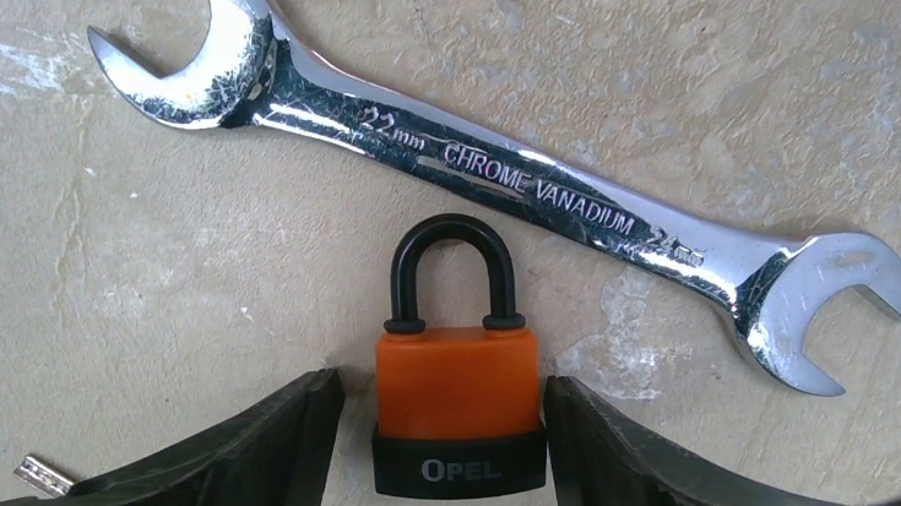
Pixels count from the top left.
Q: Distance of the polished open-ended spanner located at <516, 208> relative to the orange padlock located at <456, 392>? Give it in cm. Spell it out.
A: five centimetres
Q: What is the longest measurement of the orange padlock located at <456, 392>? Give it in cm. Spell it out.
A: seven centimetres
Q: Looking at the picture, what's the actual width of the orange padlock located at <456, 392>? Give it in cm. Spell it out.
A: four centimetres
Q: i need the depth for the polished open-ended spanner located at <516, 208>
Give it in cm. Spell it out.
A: fourteen centimetres
